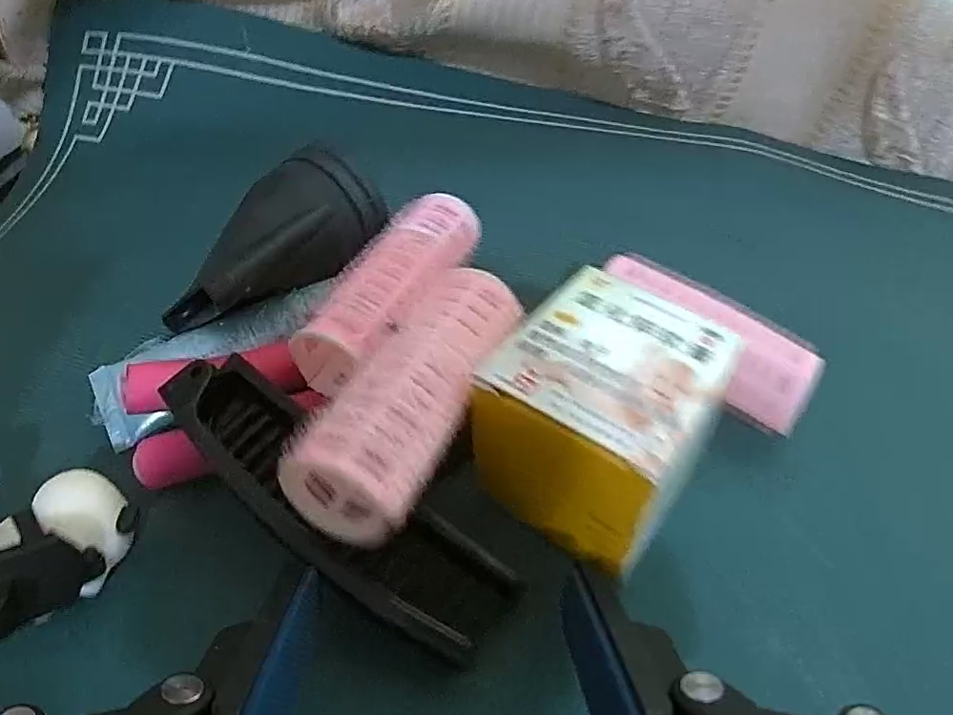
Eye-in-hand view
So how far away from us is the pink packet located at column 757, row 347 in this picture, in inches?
Approximately 5.6 inches.
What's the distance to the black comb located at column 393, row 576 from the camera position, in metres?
0.119 metres, roughly.
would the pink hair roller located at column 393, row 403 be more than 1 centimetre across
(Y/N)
Y
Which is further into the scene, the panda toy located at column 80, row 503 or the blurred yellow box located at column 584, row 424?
I'd go with the panda toy.
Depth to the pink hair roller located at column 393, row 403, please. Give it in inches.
Estimated at 4.3 inches.
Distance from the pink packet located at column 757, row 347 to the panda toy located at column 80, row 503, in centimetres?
Approximately 18.3 centimetres.
